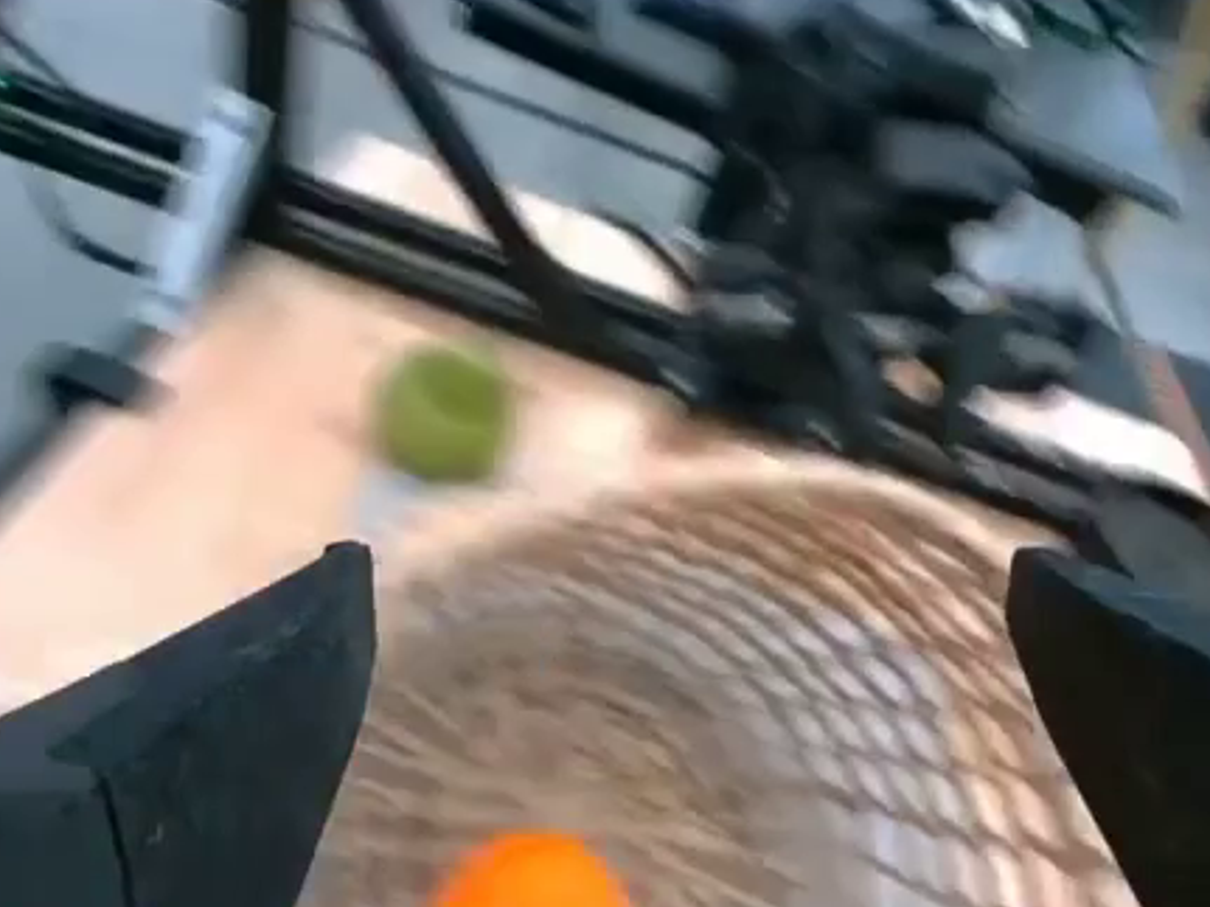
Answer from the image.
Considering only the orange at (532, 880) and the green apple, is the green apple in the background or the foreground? The background.
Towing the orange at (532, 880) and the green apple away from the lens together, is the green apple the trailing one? No.
